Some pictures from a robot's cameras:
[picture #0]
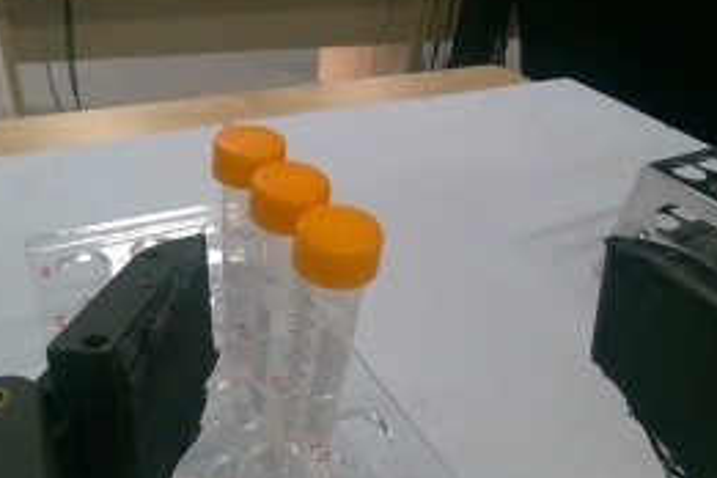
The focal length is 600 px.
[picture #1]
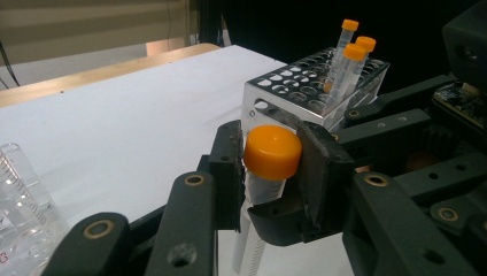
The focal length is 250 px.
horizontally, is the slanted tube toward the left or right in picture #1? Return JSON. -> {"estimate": "right"}
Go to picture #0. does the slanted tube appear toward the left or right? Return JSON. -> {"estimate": "left"}
